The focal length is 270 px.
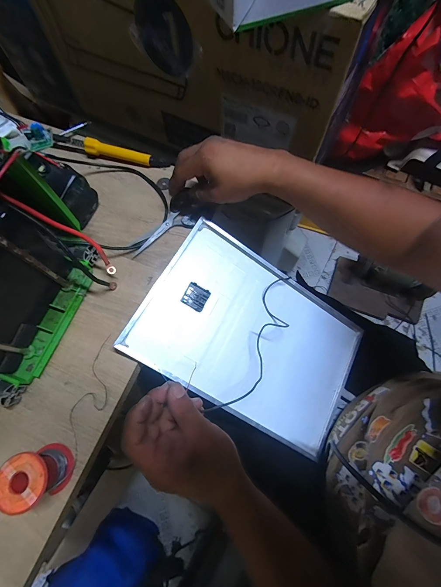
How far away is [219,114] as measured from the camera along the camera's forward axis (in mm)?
530

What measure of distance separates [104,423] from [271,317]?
0.277m

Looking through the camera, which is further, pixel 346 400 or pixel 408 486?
pixel 346 400

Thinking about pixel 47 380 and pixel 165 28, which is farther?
pixel 165 28

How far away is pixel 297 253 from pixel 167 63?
2.326ft

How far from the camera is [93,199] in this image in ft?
1.417

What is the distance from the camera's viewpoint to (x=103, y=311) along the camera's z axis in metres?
0.387

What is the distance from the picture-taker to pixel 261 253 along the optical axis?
2.906 feet

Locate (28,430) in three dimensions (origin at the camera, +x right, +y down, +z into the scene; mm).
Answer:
(-241, 172, 333)

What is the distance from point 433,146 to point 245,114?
69.7 centimetres

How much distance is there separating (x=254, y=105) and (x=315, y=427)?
22.08 inches

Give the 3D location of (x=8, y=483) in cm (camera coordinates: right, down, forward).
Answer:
(-21.5, 19.3, 27.0)

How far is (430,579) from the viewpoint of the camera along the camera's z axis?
198 millimetres

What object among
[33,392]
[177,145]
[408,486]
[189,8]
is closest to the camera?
[408,486]

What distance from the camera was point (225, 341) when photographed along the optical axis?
1.327 ft

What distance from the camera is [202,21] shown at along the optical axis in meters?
0.408

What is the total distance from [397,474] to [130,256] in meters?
0.442

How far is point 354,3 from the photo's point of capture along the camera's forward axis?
12.92 inches

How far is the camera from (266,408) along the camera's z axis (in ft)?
1.321

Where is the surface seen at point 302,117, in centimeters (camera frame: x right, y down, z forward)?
(14.2, -30.3, 45.9)

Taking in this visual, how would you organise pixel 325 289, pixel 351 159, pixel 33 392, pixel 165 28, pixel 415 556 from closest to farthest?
pixel 415 556, pixel 33 392, pixel 165 28, pixel 351 159, pixel 325 289

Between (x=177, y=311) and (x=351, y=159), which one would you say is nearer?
(x=177, y=311)

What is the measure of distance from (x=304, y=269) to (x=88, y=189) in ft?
3.292
